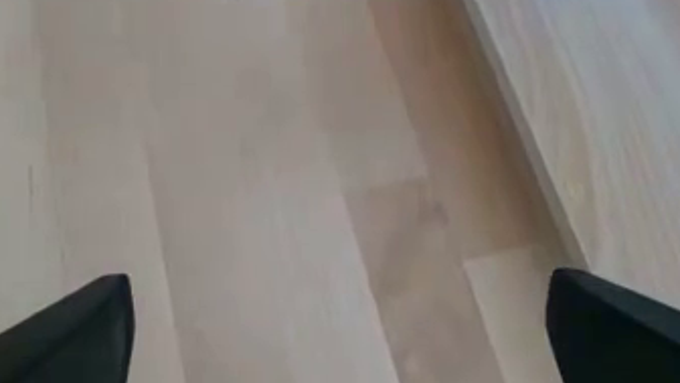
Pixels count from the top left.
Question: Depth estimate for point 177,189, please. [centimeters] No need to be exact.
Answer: 32

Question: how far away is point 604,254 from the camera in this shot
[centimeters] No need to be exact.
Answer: 29

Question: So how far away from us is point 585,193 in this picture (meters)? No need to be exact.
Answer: 0.30

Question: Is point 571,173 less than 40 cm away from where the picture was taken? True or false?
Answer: true

